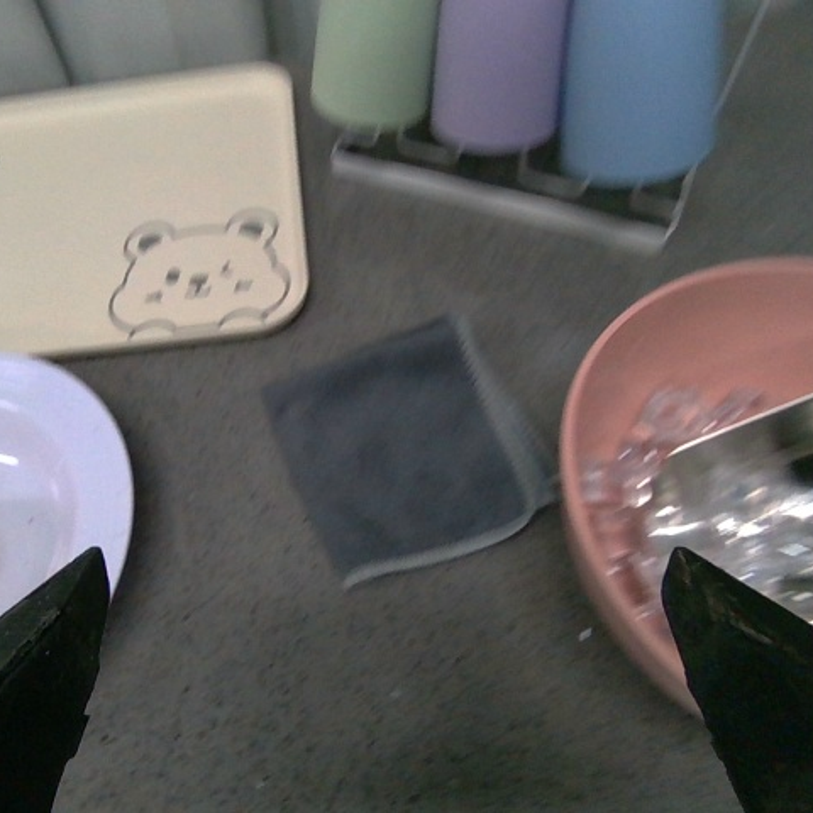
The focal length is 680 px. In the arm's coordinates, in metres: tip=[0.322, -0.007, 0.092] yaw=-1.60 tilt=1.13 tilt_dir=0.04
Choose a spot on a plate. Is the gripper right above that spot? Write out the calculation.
Plate: at (56, 466)
Where the gripper would land: (405, 766)
Error right in the picture ≈ -0.173 m
Error up in the picture ≈ 0.138 m
Picture right, in the arm's axes = (cos(yaw), sin(yaw)) = (cos(-1.60), sin(-1.60)) = (-0.029, -1.000)
Picture up, in the arm's axes = (-sin(yaw), cos(yaw)) = (1.000, -0.029)
Move = error right × picture right + error up × picture up = -0.173 × (-0.029, -1.000) + 0.138 × (1.000, -0.029) = (0.143, 0.169) m
New position = tip + move = (0.322, -0.007) + (0.143, 0.169) = (0.465, 0.162) m
Length of the move = √(0.143² + 0.169²) = 0.221 m
Lined up (within 0.02 m)? 0.221 ≥ 0.02, so no
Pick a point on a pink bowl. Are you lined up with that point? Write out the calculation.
Pink bowl: at (646, 359)
Where the gripper would land: (405, 766)
Error right in the picture ≈ 0.115 m
Error up in the picture ≈ 0.149 m
Picture right, in the arm's axes = (cos(yaw), sin(yaw)) = (cos(-1.60), sin(-1.60)) = (-0.029, -1.000)
Picture up, in the arm's axes = (-sin(yaw), cos(yaw)) = (1.000, -0.029)
Move = error right × picture right + error up × picture up = 0.115 × (-0.029, -1.000) + 0.149 × (1.000, -0.029) = (0.146, -0.119) m
New position = tip + move = (0.322, -0.007) + (0.146, -0.119) = (0.468, -0.126) m
Length of the move = √(0.146² + (-0.119)²) = 0.188 m
Lined up (within 0.02 m)? 0.188 ≥ 0.02, so no
